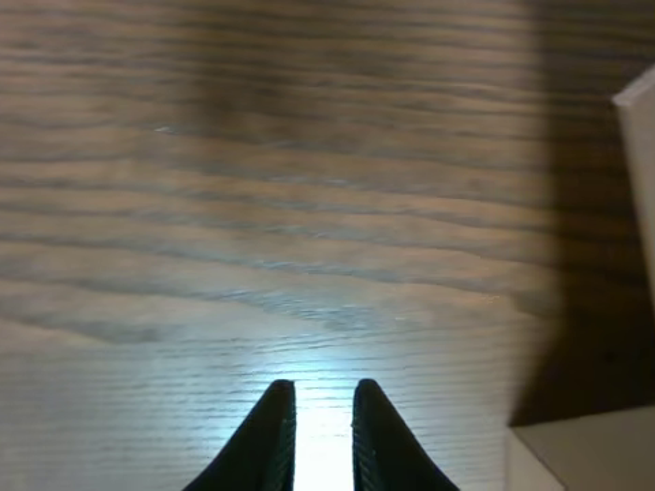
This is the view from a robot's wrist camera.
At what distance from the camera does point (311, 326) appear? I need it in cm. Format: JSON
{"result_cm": 17.9}
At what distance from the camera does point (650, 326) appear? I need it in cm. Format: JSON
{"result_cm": 20.1}
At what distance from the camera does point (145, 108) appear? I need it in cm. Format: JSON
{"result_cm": 15.8}
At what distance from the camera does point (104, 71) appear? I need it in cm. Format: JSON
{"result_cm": 15.4}
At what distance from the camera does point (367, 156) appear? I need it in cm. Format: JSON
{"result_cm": 17.1}
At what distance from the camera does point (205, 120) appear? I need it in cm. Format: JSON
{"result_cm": 16.1}
